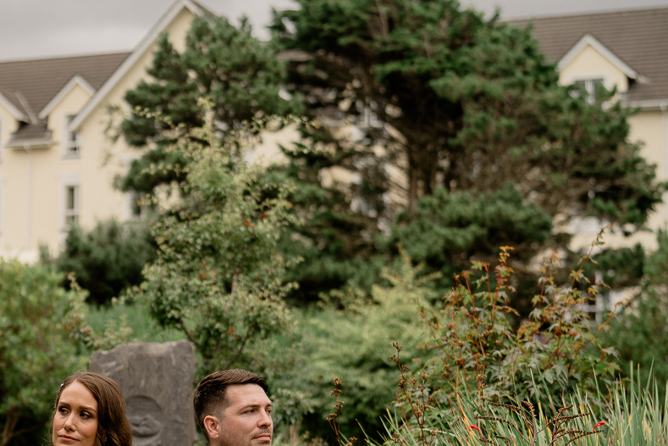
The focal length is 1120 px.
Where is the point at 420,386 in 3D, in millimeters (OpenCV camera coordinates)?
(563, 1081, 7490)

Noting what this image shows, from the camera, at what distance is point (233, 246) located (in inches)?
484

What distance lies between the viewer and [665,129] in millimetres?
29510

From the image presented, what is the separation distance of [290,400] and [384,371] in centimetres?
182

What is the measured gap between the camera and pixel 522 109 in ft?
64.8

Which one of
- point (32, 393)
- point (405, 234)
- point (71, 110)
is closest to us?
point (32, 393)

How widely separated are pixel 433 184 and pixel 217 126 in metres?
4.21

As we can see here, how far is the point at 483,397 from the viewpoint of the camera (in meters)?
6.79

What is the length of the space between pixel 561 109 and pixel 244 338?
9447 millimetres

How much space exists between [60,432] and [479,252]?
15.5 m

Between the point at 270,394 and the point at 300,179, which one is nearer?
the point at 270,394

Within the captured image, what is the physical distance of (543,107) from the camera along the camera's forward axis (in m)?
19.7

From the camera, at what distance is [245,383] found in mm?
3638

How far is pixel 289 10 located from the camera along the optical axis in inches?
849

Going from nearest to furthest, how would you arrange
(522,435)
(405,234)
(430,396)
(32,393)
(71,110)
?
(522,435)
(430,396)
(32,393)
(405,234)
(71,110)

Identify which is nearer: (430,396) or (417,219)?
(430,396)

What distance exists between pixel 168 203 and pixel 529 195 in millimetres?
6266

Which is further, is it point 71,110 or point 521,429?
point 71,110

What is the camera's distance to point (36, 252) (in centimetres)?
3088

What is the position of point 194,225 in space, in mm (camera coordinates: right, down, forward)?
(-1539, 30, 12257)

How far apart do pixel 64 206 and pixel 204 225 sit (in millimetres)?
20401

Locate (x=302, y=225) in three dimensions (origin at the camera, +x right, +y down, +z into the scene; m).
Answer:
(-0.56, 0.04, 19.57)

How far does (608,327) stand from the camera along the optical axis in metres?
10.8
